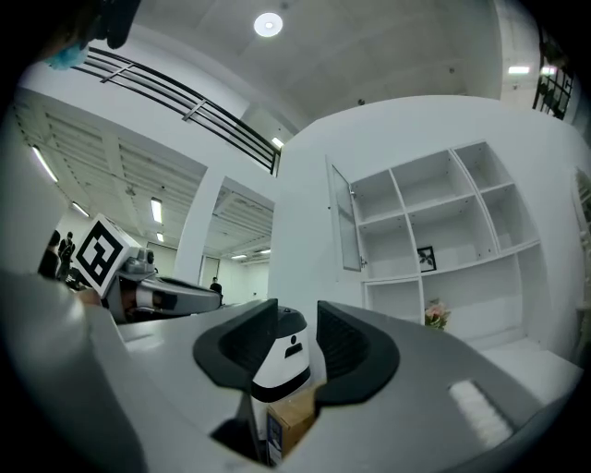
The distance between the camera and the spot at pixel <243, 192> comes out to 172.3 centimeters.
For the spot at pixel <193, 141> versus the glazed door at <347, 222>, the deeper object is the spot at pixel <193, 141>.
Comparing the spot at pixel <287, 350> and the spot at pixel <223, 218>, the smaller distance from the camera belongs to the spot at pixel <287, 350>.
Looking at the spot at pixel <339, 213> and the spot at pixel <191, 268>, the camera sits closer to the spot at pixel <339, 213>.
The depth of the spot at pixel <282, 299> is 131.3 centimeters.
